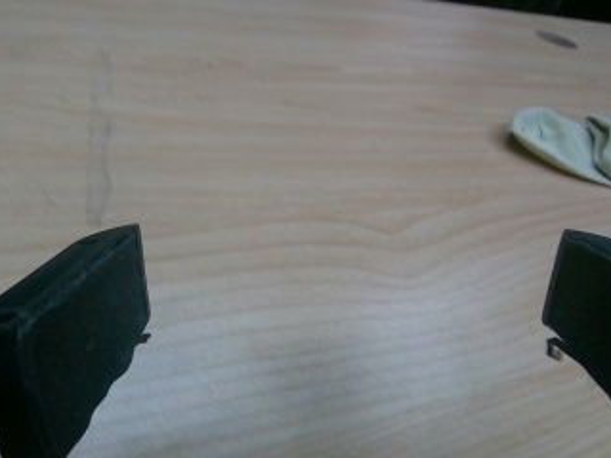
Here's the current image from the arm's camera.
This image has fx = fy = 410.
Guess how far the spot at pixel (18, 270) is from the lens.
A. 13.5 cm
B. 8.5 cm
A
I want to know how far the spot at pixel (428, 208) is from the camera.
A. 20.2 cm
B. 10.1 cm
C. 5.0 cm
A
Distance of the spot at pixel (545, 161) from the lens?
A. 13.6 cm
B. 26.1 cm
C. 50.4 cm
B
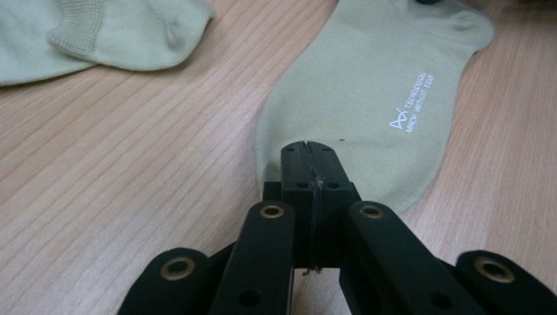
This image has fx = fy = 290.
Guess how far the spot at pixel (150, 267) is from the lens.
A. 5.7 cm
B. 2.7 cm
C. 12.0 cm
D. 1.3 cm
A
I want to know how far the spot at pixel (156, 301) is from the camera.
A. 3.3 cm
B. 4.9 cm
B
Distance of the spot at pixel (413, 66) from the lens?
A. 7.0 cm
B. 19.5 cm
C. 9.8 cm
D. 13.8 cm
D
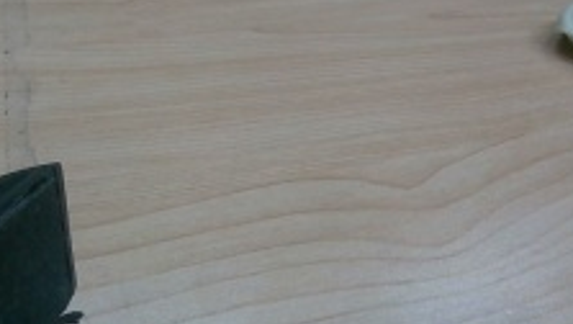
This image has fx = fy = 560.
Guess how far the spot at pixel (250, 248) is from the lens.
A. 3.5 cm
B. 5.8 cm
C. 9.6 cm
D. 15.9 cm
D
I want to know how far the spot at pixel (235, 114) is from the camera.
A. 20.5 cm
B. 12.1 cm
A
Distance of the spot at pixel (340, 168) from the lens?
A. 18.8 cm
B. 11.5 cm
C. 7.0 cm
A
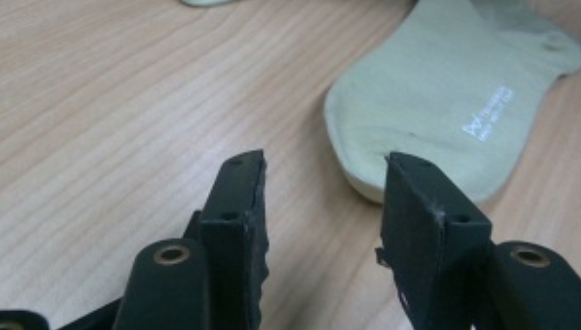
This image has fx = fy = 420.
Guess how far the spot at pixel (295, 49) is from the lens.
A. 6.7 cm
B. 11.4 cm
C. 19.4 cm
C
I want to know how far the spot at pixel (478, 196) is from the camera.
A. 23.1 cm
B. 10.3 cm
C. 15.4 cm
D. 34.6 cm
C
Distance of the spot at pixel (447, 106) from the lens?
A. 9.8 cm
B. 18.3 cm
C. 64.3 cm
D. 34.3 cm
B
